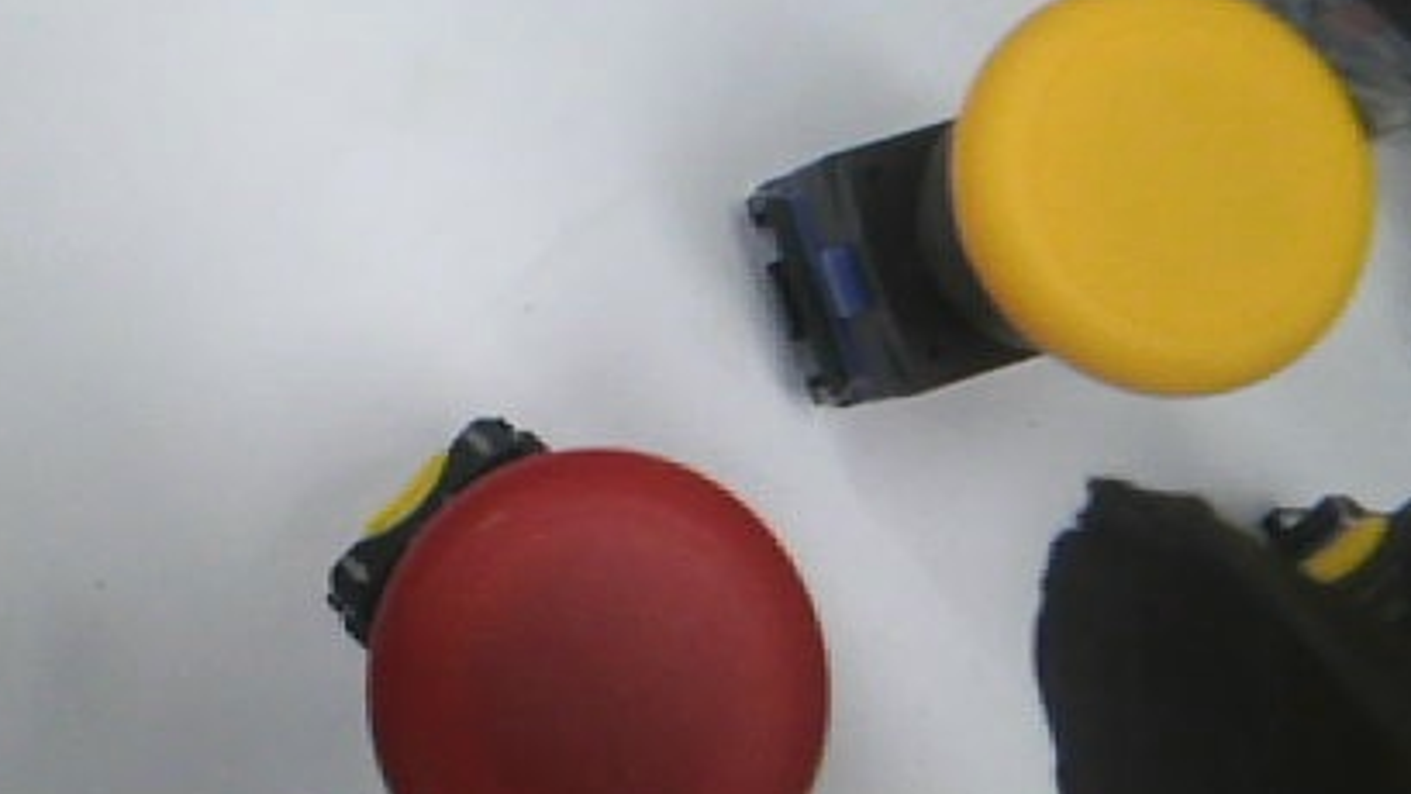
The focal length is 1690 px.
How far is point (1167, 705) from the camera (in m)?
0.095
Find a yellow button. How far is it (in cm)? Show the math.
Location: (1160, 153)
Edge pixels: (953, 186), (1371, 186)
Span in pixels = 1371 - 953 = 418 px
Real span ~ 3.7 cm
Depth = focal length * real span / span in pixels = 1690 * 3.7 / 418 = 15.0 cm
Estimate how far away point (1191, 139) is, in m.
0.150
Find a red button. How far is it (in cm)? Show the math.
Location: (591, 654)
Edge pixels: (370, 690), (826, 690)
Span in pixels = 826 - 370 = 456 px
Real span ~ 3.8 cm
Depth = focal length * real span / span in pixels = 1690 * 3.8 / 456 = 14.1 cm
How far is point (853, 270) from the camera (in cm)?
18.8
